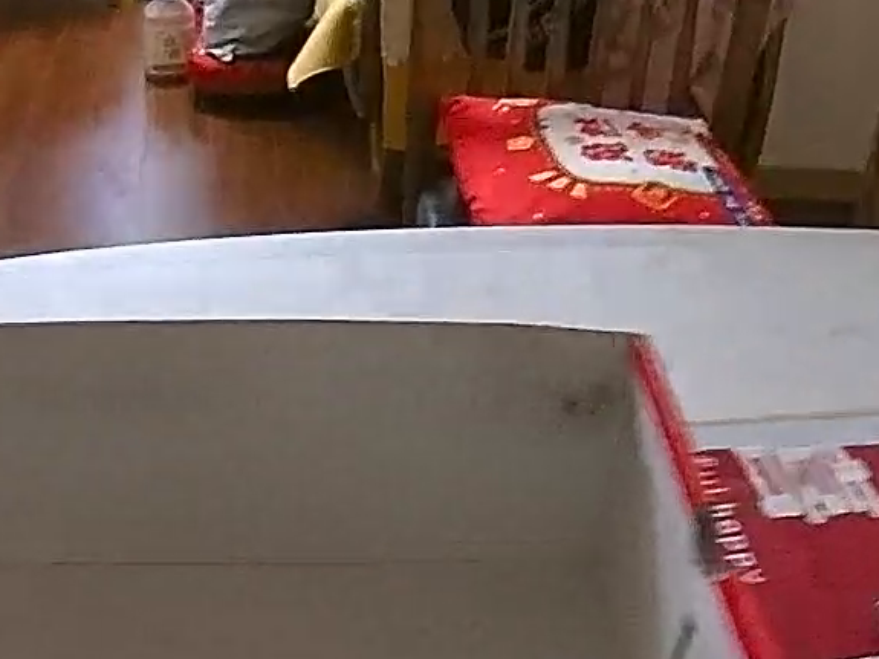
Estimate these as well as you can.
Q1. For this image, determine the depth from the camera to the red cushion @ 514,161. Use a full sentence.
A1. Measured from the camera, the red cushion @ 514,161 is 1187 millimeters away.

